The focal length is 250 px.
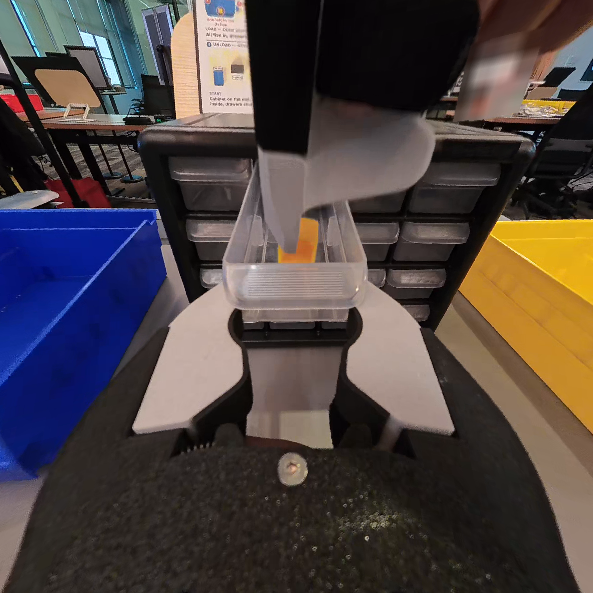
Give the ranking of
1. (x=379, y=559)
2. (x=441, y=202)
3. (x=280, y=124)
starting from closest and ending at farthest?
1. (x=379, y=559)
2. (x=280, y=124)
3. (x=441, y=202)

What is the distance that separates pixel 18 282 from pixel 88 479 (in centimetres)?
46.2

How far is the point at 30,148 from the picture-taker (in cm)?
96.2

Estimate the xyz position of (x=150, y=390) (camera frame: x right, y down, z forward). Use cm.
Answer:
(-4.0, 2.6, 6.9)

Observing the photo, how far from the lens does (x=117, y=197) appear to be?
238.2cm

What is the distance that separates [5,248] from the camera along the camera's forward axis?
336 mm

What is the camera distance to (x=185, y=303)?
1.155ft

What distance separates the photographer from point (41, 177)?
1.105 metres

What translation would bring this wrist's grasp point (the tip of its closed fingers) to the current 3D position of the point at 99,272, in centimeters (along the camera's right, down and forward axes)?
(-18.0, -1.2, 8.6)

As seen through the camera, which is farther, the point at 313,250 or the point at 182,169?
the point at 182,169

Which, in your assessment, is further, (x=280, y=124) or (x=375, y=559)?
(x=280, y=124)

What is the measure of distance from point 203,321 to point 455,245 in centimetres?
22.9

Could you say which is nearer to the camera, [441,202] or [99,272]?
[441,202]

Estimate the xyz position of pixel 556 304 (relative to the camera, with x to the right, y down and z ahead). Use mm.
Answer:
(253, 8, 243)

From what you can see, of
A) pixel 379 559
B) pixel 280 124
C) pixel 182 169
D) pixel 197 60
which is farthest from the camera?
pixel 197 60

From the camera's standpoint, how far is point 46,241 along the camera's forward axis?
1.154 ft

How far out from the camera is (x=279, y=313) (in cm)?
11.5

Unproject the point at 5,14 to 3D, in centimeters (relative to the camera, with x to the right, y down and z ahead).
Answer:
(-448.9, -434.6, 384.1)

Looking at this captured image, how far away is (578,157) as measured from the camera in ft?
6.707

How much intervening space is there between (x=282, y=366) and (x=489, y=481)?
0.771ft

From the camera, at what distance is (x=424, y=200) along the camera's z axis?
19.8 cm

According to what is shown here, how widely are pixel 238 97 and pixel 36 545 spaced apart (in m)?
0.460

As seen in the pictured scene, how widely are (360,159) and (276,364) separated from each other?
23.3 cm

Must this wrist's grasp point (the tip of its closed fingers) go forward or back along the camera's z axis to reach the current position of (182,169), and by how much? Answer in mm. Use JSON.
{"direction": "forward", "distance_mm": 25}

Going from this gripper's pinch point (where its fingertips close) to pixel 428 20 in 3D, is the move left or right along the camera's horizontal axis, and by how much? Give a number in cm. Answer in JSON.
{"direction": "right", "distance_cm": 3.1}

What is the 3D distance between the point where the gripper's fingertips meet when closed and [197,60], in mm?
406

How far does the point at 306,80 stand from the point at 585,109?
2.957m
